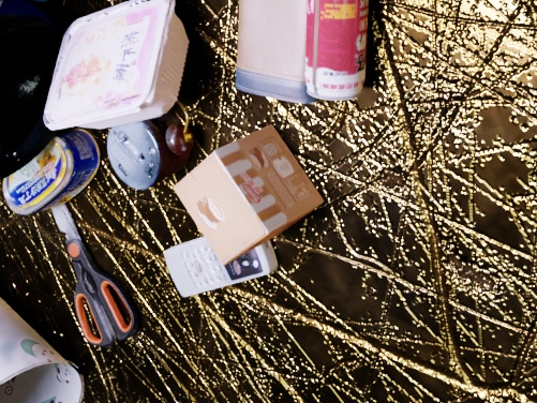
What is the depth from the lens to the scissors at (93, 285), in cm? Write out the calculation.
Edge pixels: (65, 204), (112, 343)
Physical size across the view ≈ 18.4 cm
Size in pixels = √((112 - 65)² + (343 - 204)²) = 147 px
Focal length ≈ 980 px
Distance from the camera = focal length × physical size / size in pixels = 980 × 18.4 / 147 = 122.7 cm
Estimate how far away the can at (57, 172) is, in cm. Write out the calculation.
Edge pixels: (11, 210), (95, 140)
Physical size across the view ≈ 13.4 cm
Size in pixels = √((95 - 11)² + (210 - 140)²) = 109 px
Distance from the camera = focal length × physical size / size in pixels = 980 × 13.4 / 109 = 120.5 cm
